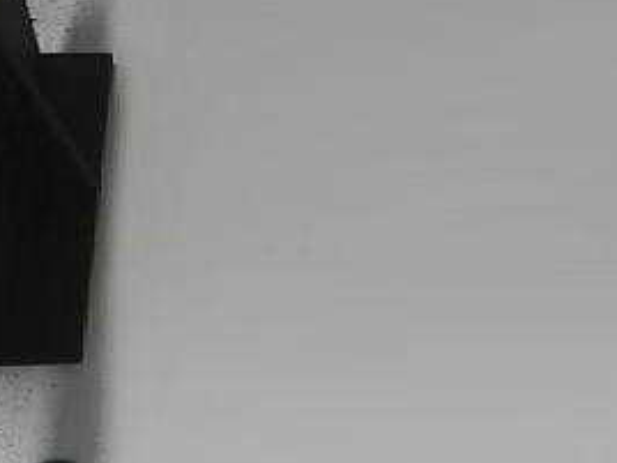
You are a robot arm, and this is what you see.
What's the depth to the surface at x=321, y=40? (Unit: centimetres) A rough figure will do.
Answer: about 51cm
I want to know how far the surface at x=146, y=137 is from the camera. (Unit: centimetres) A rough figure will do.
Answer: about 48cm
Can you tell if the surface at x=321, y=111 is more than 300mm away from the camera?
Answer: yes
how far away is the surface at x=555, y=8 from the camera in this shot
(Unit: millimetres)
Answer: about 521mm
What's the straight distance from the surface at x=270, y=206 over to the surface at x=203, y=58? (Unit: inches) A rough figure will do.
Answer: about 4in
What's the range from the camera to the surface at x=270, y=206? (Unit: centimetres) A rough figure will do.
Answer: about 45cm
